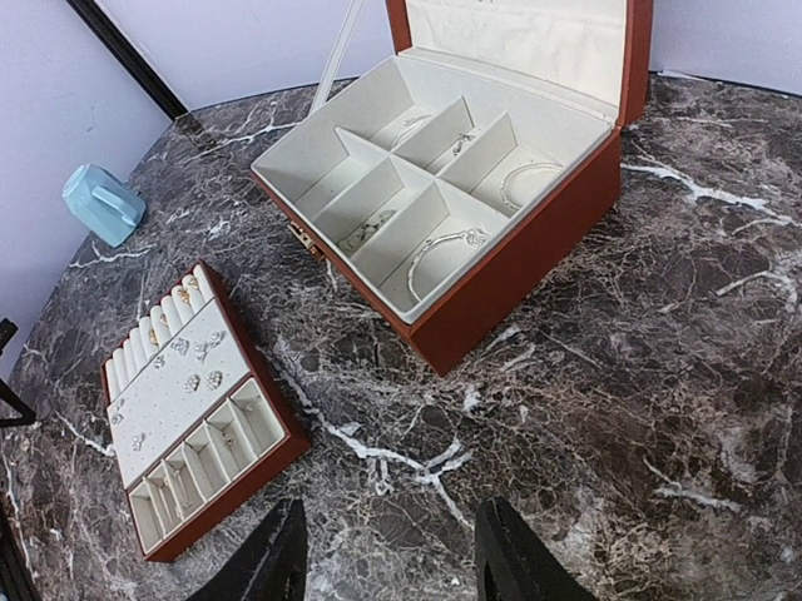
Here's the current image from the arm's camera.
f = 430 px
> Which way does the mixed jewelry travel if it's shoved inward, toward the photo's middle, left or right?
right
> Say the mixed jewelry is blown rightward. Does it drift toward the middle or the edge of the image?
the middle
